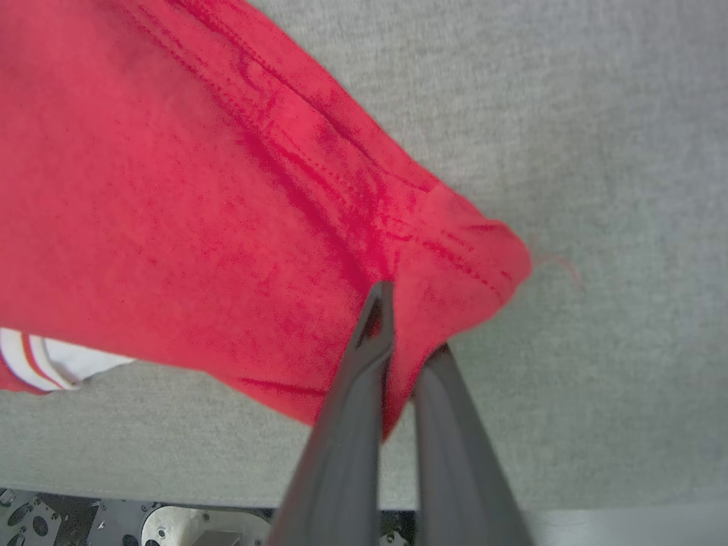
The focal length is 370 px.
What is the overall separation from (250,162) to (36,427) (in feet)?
0.659

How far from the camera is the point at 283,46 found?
12.9cm

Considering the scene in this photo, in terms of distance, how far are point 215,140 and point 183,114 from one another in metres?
0.013

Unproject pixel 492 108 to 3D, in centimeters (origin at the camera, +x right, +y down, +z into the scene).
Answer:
(4.4, -5.7, 12.3)

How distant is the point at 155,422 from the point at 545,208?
0.203m

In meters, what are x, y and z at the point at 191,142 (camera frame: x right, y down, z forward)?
(-0.062, -0.047, 0.135)

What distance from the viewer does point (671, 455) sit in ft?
0.442

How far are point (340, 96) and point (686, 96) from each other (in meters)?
0.114

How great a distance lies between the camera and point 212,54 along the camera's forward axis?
133 millimetres

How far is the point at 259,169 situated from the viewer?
13.0 cm

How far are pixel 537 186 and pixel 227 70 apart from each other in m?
0.117

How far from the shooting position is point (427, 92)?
12.6 cm

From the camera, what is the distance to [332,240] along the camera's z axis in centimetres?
12.3

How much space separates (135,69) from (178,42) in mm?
18

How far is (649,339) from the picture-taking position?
12.8 cm

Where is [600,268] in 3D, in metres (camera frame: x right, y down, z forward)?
(0.085, -0.002, 0.126)

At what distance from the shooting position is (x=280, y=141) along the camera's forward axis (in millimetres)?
126

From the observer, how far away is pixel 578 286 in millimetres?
129
